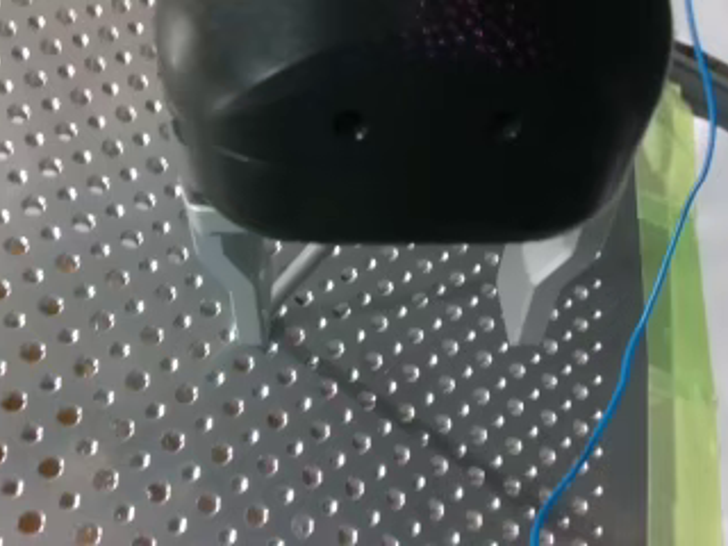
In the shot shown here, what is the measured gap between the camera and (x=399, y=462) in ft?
1.015

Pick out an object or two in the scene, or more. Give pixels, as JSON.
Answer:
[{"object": "cable", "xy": [667, 262]}]

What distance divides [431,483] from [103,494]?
0.141 m

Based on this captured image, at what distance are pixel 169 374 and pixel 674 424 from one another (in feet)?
0.915

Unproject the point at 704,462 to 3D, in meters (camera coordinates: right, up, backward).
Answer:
(0.188, -0.106, -0.389)

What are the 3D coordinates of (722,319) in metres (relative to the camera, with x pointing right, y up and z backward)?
(0.224, -0.029, -0.443)

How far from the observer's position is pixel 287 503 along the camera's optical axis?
28.1 cm

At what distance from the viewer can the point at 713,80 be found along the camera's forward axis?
55.8 cm

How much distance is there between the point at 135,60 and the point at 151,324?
0.132 meters

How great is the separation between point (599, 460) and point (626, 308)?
0.318ft

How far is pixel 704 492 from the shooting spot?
1.250 ft

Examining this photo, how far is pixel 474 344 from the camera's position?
352mm

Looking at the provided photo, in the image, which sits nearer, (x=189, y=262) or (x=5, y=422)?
(x=5, y=422)

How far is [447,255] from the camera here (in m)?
0.366

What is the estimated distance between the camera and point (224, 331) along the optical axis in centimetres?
29.7

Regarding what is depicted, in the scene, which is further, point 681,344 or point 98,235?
point 681,344

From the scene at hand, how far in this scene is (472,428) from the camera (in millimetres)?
333
